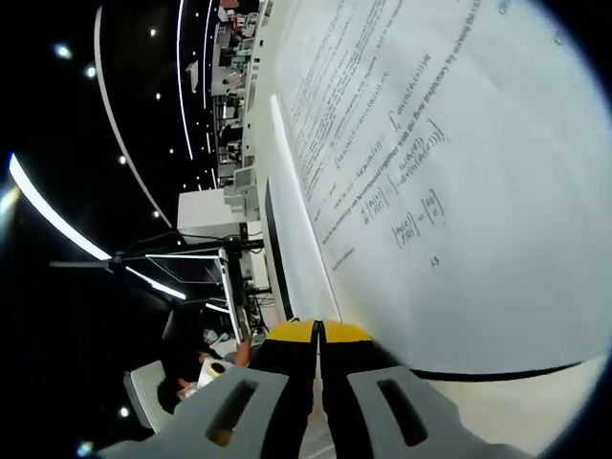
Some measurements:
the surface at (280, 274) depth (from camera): 0.346 m
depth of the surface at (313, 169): 0.122 m
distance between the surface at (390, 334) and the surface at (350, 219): 0.052 m
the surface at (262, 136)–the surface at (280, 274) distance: 0.359 m
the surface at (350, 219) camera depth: 0.088 m
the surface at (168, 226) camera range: 3.656 m
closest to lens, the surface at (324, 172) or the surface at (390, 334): the surface at (390, 334)
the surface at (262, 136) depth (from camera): 0.473 m
